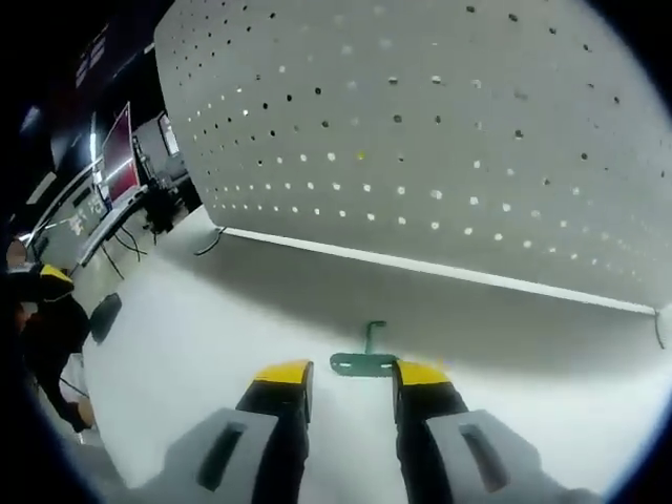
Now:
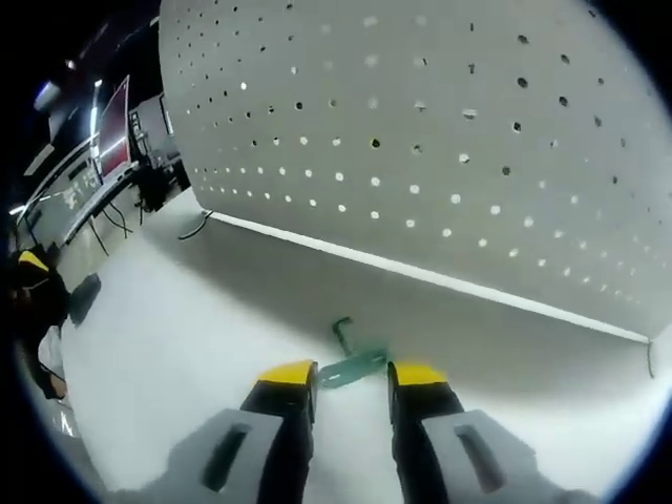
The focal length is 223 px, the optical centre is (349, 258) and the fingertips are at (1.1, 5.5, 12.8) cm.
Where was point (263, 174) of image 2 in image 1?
[270, 190]
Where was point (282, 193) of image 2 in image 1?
[289, 205]
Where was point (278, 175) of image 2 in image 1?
[284, 189]
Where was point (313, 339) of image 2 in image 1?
[337, 335]
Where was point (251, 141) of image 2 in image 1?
[257, 160]
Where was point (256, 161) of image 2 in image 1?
[263, 177]
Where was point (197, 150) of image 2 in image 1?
[207, 171]
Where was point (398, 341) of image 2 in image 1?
[414, 334]
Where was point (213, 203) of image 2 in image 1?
[225, 219]
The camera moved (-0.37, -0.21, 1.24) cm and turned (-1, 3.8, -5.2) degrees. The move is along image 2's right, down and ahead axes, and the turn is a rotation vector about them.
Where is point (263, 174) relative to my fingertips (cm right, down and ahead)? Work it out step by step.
Match in image 1: (270, 190)
Lens distortion: small
Without the rotation = (270, 190) rotated by (1, -3.8, 5.2) degrees = (259, 176)
Disparity in x = 259 - 263 = -4 px, too small to triangulate
Depth ~ 17.3 cm
Right of the camera ~ -7.5 cm
Down from the camera ~ -7.2 cm
From the fingertips = (right, down, depth) - fingertips = (-7.5, -7.2, 17.3) - (1.1, 5.5, 12.8) = (-8.6, -12.7, 4.5) cm
Between the fingers? no
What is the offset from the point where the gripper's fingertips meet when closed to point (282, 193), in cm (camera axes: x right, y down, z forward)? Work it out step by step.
Match in image 1: (289, 205)
Lens distortion: small
Without the rotation = (289, 205) rotated by (1, -3.8, 5.2) degrees = (278, 194)
Disparity in x = 278 - 282 = -4 px, too small to triangulate
Depth ~ 17.9 cm
Right of the camera ~ -5.7 cm
Down from the camera ~ -5.5 cm
From the fingertips = (right, down, depth) - fingertips = (-5.7, -5.5, 17.9) - (1.1, 5.5, 12.8) = (-6.8, -11.0, 5.1) cm
Between the fingers? no
